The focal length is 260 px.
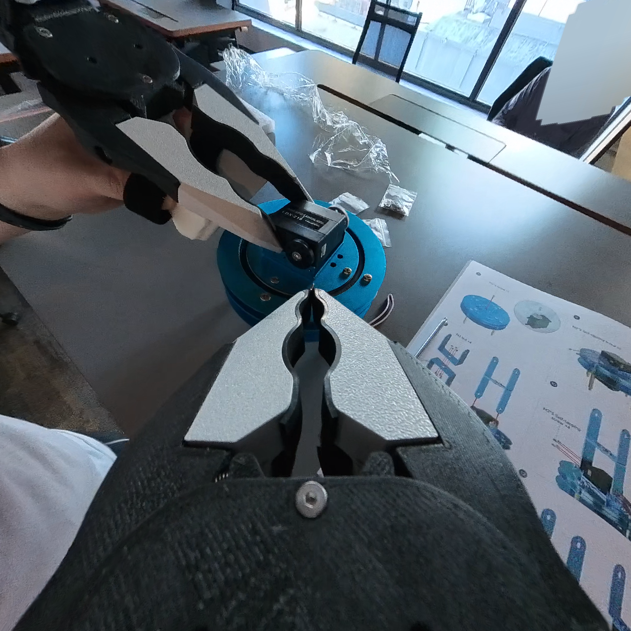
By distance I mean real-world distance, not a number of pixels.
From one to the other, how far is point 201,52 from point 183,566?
128.45 inches

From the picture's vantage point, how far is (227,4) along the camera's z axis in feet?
8.464

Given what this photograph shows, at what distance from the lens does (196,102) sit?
0.161 meters

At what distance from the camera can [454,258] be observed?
1.028ft

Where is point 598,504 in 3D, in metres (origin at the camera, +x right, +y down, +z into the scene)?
(0.191, 0.128, 0.179)

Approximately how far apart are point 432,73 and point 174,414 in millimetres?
4059

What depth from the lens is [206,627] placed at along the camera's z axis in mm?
37

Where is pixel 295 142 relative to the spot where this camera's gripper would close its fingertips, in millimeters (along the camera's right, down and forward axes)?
(-29, -257, 261)

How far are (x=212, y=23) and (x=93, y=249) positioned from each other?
110.73 inches

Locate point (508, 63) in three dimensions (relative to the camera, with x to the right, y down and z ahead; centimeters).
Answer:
(180.1, -235.0, 247.0)

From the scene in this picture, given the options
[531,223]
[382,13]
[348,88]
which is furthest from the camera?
[382,13]

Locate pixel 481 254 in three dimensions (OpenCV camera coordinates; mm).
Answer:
(202, -74, 322)

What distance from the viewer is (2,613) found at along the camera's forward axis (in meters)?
0.167

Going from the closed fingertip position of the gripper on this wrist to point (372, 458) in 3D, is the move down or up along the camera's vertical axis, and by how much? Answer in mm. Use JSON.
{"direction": "down", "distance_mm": 46}

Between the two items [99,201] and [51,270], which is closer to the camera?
[99,201]

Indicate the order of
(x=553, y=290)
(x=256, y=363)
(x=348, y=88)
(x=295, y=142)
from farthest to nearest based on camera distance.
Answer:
(x=348, y=88) → (x=295, y=142) → (x=553, y=290) → (x=256, y=363)

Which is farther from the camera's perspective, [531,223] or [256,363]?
[531,223]

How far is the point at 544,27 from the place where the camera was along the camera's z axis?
2.220 m

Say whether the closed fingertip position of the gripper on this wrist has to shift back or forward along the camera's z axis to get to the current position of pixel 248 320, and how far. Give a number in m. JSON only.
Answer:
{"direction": "forward", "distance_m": 0.026}

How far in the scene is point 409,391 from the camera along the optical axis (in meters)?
0.077

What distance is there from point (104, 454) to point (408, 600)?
36.1 centimetres

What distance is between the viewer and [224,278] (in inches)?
6.75

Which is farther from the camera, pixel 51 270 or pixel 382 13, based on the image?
pixel 382 13

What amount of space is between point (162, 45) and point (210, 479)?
0.233 metres

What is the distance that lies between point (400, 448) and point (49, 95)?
209mm

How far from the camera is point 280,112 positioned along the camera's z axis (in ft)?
1.518

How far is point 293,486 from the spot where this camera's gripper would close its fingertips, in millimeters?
111
